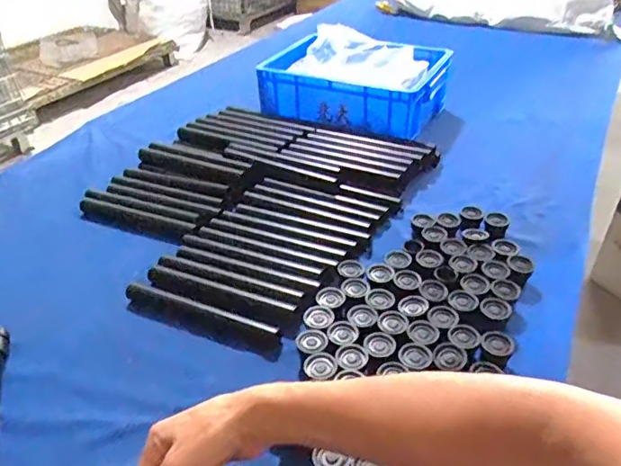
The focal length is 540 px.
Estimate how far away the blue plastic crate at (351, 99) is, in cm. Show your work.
Edge pixels: (256, 73), (445, 96)
Real span ≈ 39.5 cm
Apparent span = √((445 - 256)² + (96 - 73)²) = 190 px
Distance = focal length · real span / apparent span = 540 · 39.5 / 190 = 112.3 cm
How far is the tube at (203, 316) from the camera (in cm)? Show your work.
Edge pixels: (125, 292), (280, 344)
Real span ≈ 20.8 cm
Apparent span = √((280 - 125)² + (344 - 292)²) = 163 px
Distance = focal length · real span / apparent span = 540 · 20.8 / 163 = 68.9 cm
